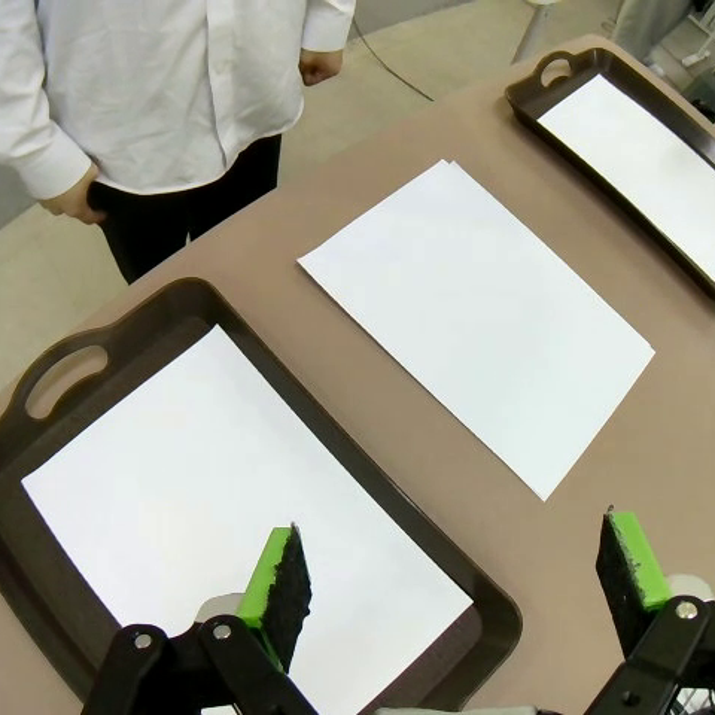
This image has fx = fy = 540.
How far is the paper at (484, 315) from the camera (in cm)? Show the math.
Real size ≈ 30.0 cm
Endpoints: (372, 209), (601, 427)
Apparent size = √((601 - 372)² + (427 - 209)²) = 316 px
Distance = focal length × real size / apparent size = 540 × 30.0 / 316 = 51.3 cm
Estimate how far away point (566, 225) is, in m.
0.565
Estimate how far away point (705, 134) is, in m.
0.684
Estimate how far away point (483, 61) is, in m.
2.075
